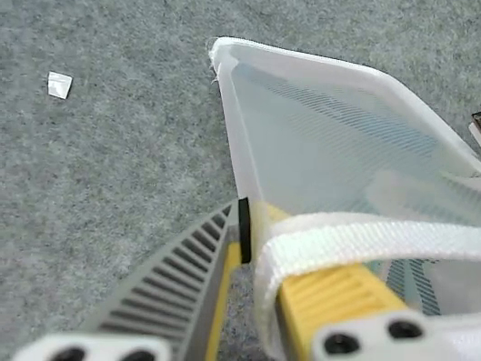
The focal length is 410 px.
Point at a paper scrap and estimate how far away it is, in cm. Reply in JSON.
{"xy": [60, 85], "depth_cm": 25.3}
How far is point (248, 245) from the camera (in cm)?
12.2
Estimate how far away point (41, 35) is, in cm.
25.2
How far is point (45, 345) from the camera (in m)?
0.068
